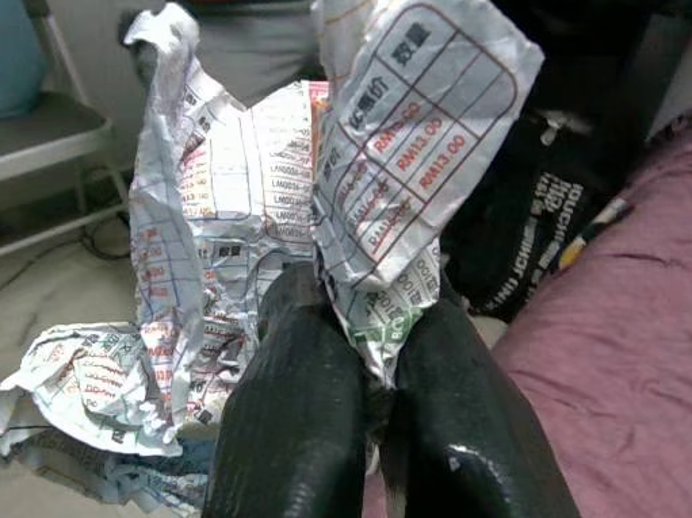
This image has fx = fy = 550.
Depth estimate for the spot at (382, 434), please. Use a full sentence.
The camera sees the spot at (382, 434) at a depth of 6.9 cm.
Give me the depth of the spot at (408, 172). Use a full sentence.
The spot at (408, 172) sits 6.3 cm from the camera.
What is the depth value of the spot at (559, 246)? Use a full sentence.
Along the camera's viewing axis, the spot at (559, 246) is 110.4 cm out.
which is deeper the spot at (405, 395) or the spot at (96, 129)
Use a full sentence.
From the camera's viewpoint, the farther of the spot at (405, 395) and the spot at (96, 129) is the spot at (96, 129).
Find the depth of the spot at (541, 191). Use a full sentence.
The distance between the lens and the spot at (541, 191) is 110.1 cm.
Checking: how far is the spot at (405, 37) from my camera right now? Use a full sentence.
The estimated depth of the spot at (405, 37) from the camera is 5.9 cm.
